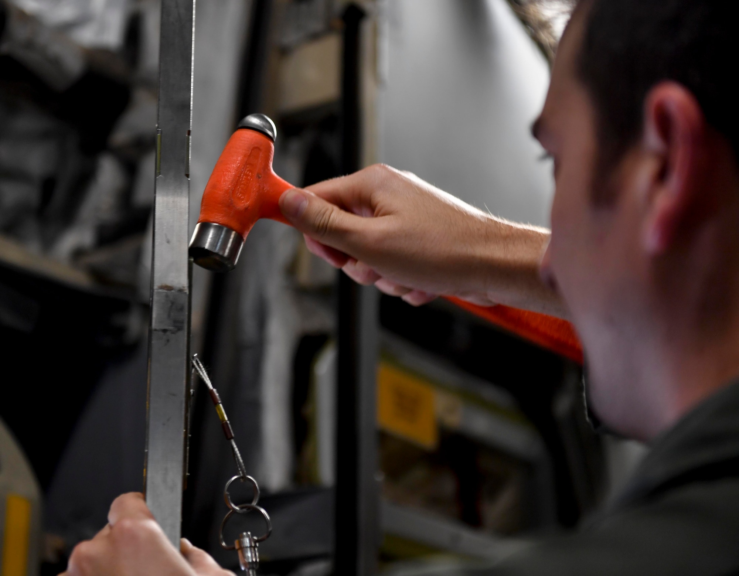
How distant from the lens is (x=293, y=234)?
1.62 meters

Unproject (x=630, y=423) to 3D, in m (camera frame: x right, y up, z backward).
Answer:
(0.17, -0.09, -0.49)

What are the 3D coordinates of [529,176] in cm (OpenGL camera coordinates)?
(48, 33, -223)

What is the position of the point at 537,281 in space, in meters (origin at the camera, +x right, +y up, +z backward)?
(0.20, 0.01, -0.87)

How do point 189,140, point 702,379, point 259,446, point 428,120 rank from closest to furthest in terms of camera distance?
point 702,379
point 189,140
point 259,446
point 428,120

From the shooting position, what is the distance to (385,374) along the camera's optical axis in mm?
1790

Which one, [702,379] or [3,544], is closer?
[702,379]

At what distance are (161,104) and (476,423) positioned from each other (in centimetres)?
186

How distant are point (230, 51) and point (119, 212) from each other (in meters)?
0.43

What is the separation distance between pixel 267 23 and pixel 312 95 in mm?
198

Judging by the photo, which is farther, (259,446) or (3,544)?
(259,446)

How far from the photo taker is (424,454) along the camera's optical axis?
2.15 meters

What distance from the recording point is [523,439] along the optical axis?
2.53 meters

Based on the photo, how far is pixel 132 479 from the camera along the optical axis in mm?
1520

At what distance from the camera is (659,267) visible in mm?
453

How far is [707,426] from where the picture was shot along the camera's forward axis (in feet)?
1.22

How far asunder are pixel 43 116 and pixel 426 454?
134cm

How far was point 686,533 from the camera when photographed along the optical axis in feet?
1.12

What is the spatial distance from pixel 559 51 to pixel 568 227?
5.9 inches

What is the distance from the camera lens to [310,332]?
64.0 inches

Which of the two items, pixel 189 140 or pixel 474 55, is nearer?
pixel 189 140

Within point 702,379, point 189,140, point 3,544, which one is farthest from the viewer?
point 3,544

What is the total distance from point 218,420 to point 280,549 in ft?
0.88
